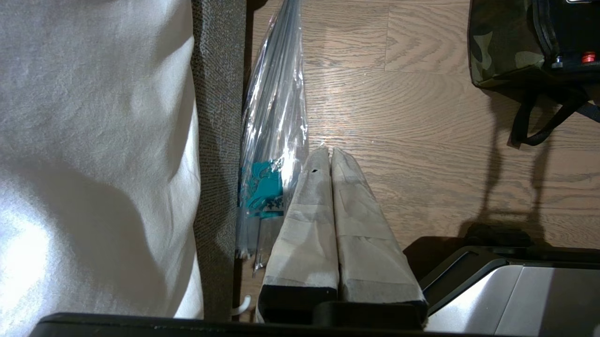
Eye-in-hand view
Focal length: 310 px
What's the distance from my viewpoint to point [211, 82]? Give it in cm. 32.8
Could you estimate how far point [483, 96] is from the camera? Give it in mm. 598
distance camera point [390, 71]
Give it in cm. 60.0
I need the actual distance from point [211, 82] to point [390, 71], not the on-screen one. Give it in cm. 40.0
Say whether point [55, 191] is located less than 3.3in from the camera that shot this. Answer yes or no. no
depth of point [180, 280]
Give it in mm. 252
